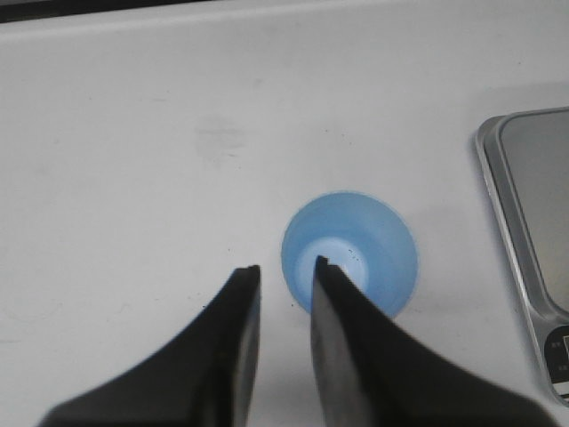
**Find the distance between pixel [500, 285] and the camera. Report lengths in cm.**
roughly 31.4 cm

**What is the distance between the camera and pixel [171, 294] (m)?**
roughly 0.307 m

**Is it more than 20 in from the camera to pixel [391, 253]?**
no

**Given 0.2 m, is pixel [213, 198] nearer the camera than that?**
no

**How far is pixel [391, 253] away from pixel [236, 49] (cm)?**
roughly 21.4 cm

